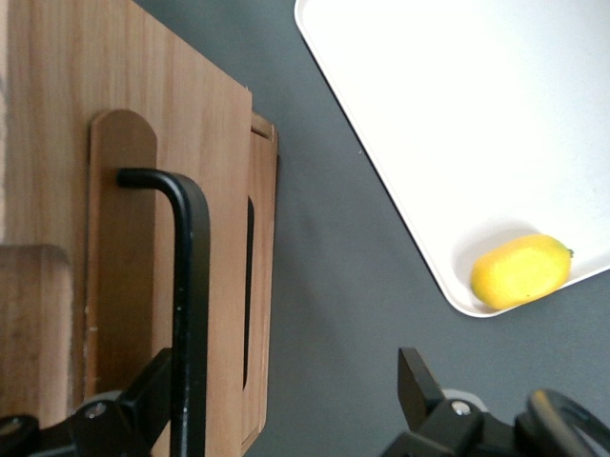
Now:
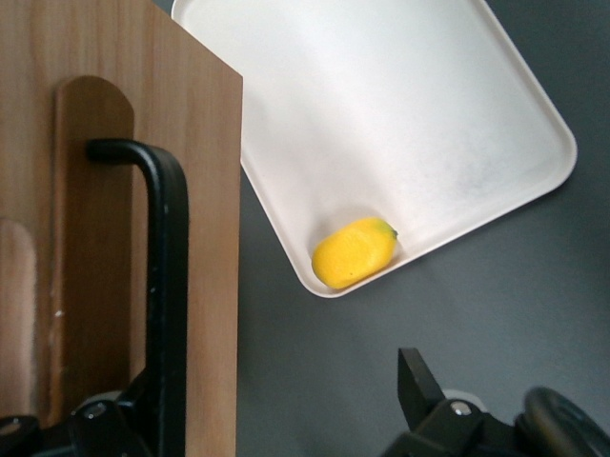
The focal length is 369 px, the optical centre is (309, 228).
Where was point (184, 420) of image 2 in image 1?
on the gripper
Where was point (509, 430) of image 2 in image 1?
on the gripper
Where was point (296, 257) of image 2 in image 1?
[440, 273]
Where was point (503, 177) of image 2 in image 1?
out of view
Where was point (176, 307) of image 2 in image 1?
on the gripper
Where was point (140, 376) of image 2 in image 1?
on the gripper
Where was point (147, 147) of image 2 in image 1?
moved
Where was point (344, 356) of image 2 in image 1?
[492, 378]
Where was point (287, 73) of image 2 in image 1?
[431, 77]
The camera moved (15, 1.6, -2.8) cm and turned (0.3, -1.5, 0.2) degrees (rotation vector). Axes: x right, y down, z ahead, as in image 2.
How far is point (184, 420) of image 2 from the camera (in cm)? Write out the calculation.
Same point in image 1: it moves with the camera, so can't triangulate
Estimated depth ≈ 11.7 cm
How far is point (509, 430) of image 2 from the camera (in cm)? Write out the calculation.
Same point in image 1: it moves with the camera, so can't triangulate
Estimated depth ≈ 9.3 cm
